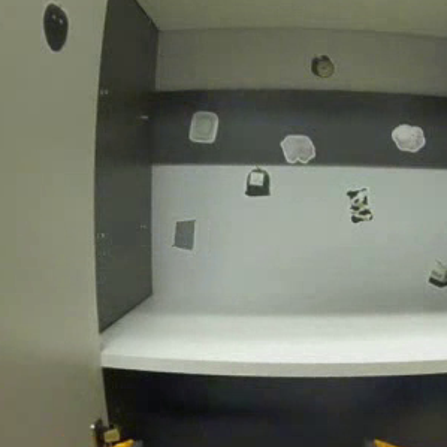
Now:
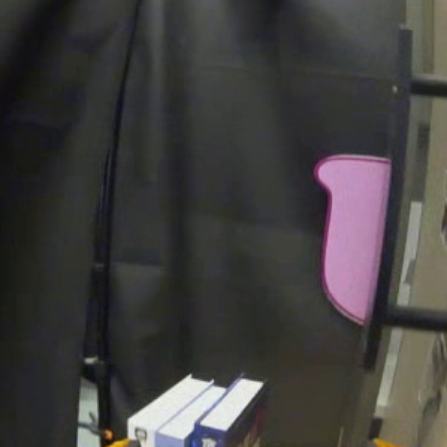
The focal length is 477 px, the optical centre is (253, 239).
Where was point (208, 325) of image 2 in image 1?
hidden
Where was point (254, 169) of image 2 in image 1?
hidden
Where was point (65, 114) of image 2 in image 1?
out of view
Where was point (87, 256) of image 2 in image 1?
out of view
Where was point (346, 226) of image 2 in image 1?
hidden
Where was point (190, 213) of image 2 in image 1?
out of view
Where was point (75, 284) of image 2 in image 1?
out of view
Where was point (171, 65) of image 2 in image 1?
out of view
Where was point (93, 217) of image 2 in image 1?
out of view
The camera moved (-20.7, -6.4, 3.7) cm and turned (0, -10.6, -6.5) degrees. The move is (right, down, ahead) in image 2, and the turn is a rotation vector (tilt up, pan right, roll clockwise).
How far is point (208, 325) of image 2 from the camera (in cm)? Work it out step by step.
Match in image 1: hidden, so can't triangulate
Depth ≈ 71.6 cm
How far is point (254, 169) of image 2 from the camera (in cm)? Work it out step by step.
Match in image 1: hidden, so can't triangulate
Depth ≈ 67.9 cm
